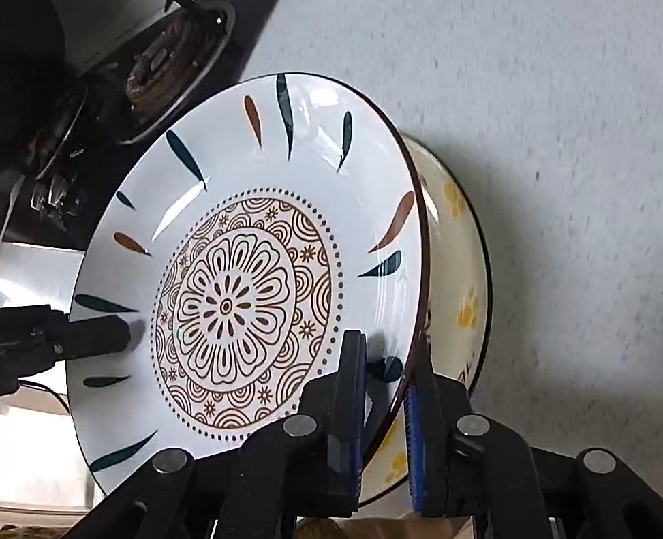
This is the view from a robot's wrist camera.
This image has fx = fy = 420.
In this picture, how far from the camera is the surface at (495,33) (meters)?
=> The surface at (495,33) sits about 0.230 m away.
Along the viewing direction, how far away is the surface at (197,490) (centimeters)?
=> 6.9 cm from the camera.
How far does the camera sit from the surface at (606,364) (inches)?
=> Depth: 6.0 in.
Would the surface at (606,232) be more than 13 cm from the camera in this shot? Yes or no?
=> Yes.
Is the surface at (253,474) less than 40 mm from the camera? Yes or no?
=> No.
